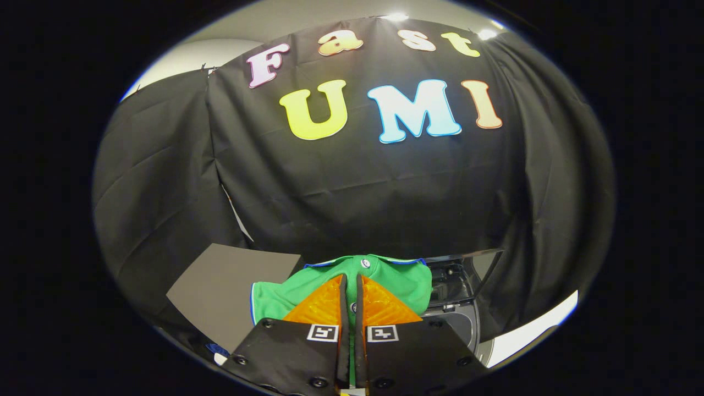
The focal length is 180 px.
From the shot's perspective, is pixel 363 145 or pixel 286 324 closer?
pixel 286 324

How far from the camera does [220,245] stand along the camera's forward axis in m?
0.46

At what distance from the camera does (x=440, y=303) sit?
343 mm

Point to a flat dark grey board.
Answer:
[229,286]

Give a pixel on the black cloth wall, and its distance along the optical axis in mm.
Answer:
(352, 186), 832 mm

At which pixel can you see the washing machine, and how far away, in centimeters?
(459, 308), 32.1 centimeters

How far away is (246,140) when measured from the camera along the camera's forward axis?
2.451ft

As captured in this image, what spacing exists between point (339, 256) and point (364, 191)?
0.48 metres

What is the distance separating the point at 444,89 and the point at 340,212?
2.764 feet

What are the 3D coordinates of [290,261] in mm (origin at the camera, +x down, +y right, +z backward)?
(134, -141, -345)

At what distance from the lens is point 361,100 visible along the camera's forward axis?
66.5 centimetres

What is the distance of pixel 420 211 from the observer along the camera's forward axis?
0.82 m

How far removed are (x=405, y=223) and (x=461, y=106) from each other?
69.8cm

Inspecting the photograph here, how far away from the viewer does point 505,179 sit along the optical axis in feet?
2.30

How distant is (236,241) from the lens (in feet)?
2.87

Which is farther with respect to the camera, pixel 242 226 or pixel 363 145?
pixel 242 226

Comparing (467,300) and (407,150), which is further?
(407,150)

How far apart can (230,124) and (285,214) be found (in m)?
0.68

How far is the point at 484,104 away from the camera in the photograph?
1.758 ft

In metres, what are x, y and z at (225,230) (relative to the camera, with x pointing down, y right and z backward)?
(0.159, -0.753, -0.820)
